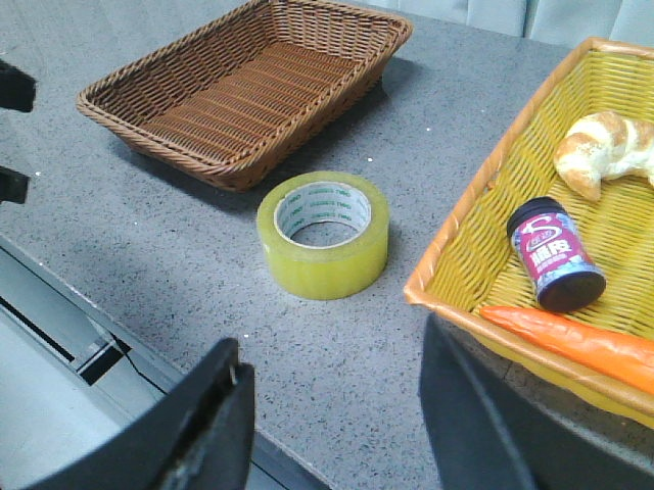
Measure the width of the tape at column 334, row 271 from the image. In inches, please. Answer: About 4.0 inches.
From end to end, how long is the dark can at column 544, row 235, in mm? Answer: My estimate is 87 millimeters.
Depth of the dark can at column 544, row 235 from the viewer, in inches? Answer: Roughly 14.7 inches from the viewpoint.
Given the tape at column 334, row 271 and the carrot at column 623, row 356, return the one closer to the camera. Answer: The nearer one is the carrot.
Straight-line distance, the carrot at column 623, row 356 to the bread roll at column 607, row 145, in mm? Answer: 209 millimeters or so.
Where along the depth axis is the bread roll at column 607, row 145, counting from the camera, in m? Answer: Approximately 0.443 meters.
